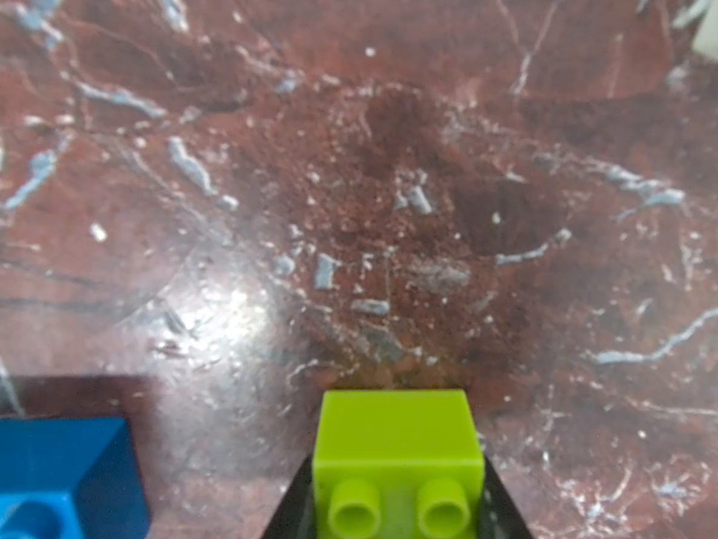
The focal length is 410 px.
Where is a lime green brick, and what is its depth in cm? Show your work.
Location: (396, 453)
Edge pixels: (315, 497), (479, 497)
Size in the image = 479 − 315 = 164 px
Physical size ≈ 3.0 cm
Distance from the camera = focal length × physical size / size in the image = 410 × 3.0 / 164 = 7.5 cm
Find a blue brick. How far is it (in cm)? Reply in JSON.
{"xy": [23, 522], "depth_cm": 7.4}
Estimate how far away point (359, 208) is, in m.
0.081
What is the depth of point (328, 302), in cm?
8.6
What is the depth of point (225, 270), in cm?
8.3
